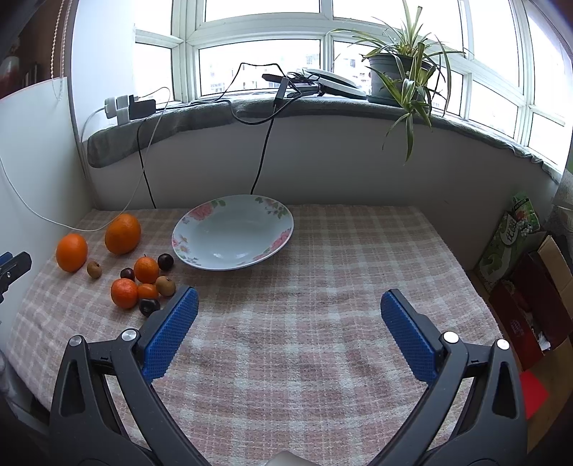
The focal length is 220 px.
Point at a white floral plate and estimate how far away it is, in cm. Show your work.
Position in the image: (233, 233)
Opposite edges: (172, 247), (293, 217)
Size in pixels = sqrt((293 - 172)^2 + (247 - 217)^2) = 125 px
Real size: about 18.5 cm
Distance from the camera = focal length * real size / size in pixels = 220 * 18.5 / 125 = 32.6 cm
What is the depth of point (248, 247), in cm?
32.5
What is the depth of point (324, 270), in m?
0.29
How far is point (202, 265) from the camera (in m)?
0.27
